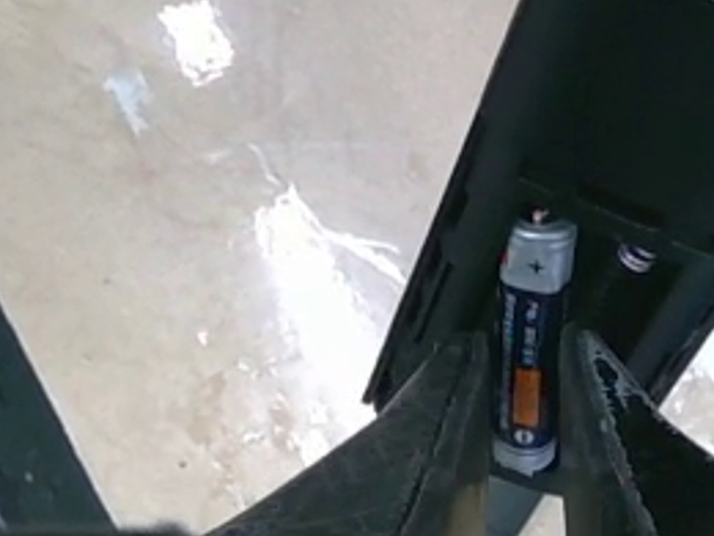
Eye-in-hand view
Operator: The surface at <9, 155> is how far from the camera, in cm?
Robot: approx. 36.8 centimetres
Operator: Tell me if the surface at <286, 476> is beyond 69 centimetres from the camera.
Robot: no
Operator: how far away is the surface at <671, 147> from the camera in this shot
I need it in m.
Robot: approx. 0.113 metres
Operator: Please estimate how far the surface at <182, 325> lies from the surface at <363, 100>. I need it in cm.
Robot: approx. 9.5 centimetres
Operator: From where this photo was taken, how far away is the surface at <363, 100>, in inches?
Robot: approx. 13.6 inches
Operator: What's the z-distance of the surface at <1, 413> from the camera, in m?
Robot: approx. 0.383 metres
